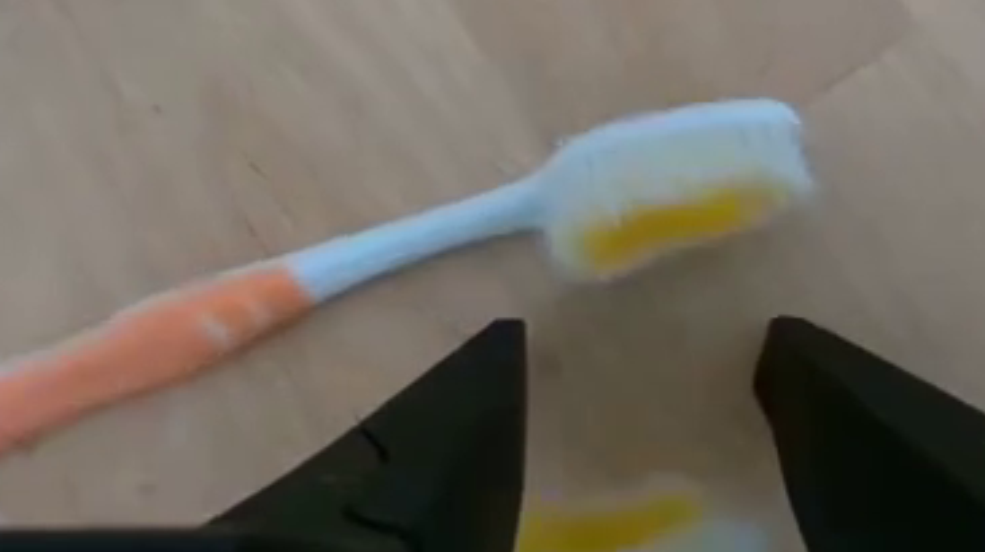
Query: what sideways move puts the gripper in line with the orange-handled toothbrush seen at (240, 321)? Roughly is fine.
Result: About 0.05 meters left, I think.
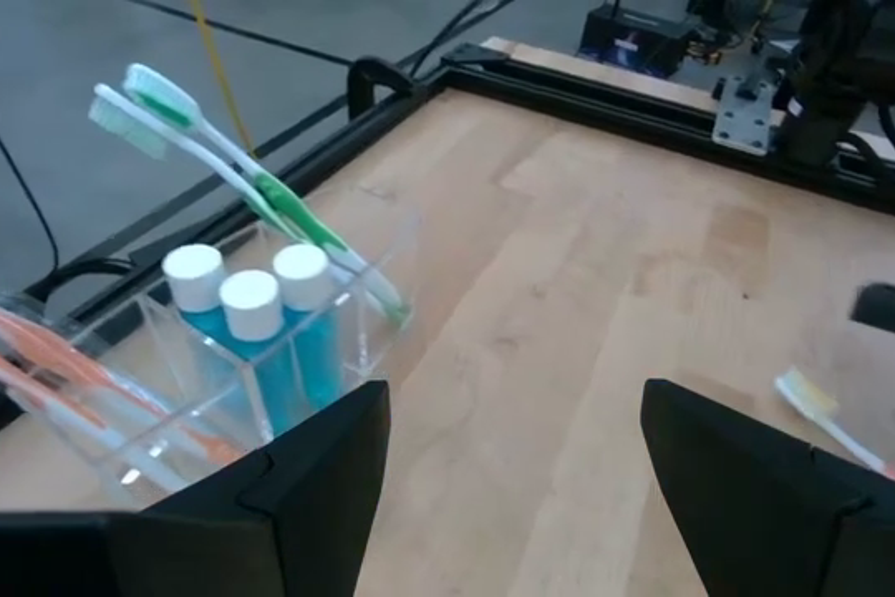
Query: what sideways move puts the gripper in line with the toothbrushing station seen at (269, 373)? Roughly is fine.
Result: About 0.09 meters left, I think.
